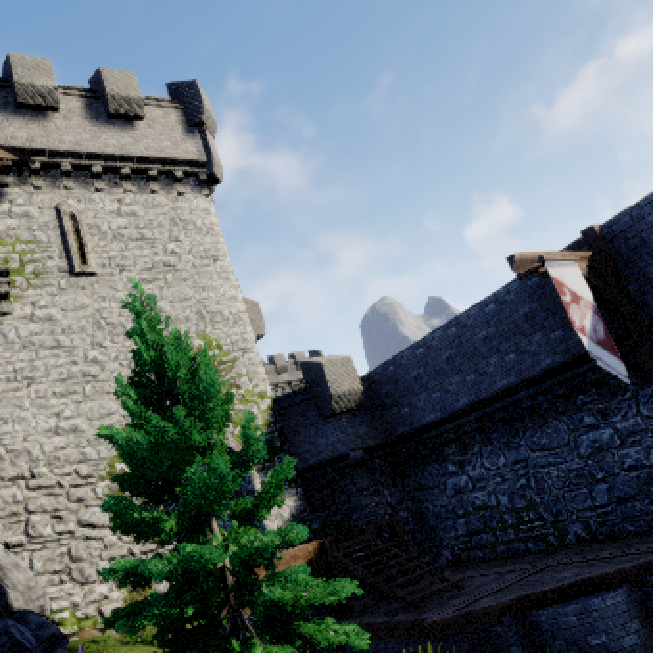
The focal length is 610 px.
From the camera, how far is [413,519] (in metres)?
20.9

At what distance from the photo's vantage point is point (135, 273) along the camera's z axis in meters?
20.1

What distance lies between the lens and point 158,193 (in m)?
22.0

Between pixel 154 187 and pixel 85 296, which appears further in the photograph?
pixel 154 187

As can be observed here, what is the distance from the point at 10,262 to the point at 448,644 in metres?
15.8

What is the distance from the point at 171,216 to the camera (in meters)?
22.0

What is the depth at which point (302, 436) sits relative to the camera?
20.5m

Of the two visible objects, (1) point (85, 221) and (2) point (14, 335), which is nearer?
(2) point (14, 335)

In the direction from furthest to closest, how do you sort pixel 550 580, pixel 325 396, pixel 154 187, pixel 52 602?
pixel 154 187 > pixel 325 396 > pixel 52 602 > pixel 550 580

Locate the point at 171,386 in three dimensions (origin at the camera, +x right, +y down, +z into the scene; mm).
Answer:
(-2735, 1091, 10490)

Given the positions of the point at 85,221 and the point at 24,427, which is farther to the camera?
the point at 85,221

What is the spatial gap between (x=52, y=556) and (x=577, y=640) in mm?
11976

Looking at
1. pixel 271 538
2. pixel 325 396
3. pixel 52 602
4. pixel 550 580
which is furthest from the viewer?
pixel 325 396

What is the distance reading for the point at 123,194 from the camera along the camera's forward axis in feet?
69.7

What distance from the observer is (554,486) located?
1691cm

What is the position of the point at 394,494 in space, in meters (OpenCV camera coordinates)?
(2.26, 5.84, 20.89)

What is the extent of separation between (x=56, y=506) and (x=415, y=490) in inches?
461

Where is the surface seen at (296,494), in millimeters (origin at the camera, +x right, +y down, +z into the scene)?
(-1045, 5594, 19771)

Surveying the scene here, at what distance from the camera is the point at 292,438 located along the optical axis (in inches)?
811

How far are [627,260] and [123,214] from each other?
50.0 feet

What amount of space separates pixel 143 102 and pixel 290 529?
18.5 m

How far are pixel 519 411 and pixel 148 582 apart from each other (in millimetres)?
11894

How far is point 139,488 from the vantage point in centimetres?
1040
